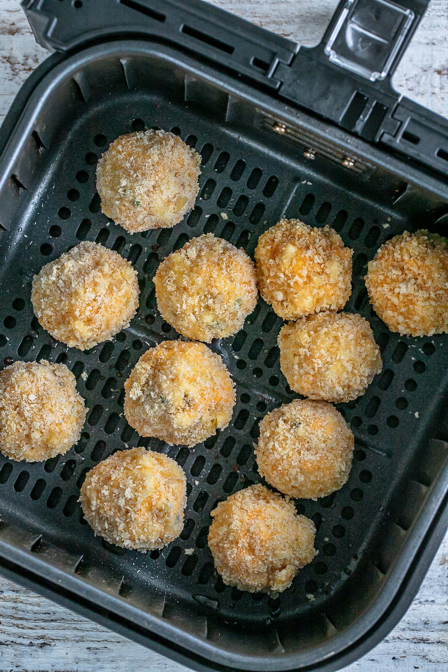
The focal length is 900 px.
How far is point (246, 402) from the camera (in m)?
0.403
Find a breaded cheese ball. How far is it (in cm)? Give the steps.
Location: (179, 393)
Edge pixels: (124, 398), (233, 389)
Span in pixels = √((233 - 124)² + (398 - 389)²) = 109 px
Physical span ≈ 4.7 cm
Distance from the camera = focal length · physical span / span in pixels = 900 · 4.7 / 109 = 38.8 cm
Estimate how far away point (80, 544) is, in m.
0.397
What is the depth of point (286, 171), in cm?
40.5
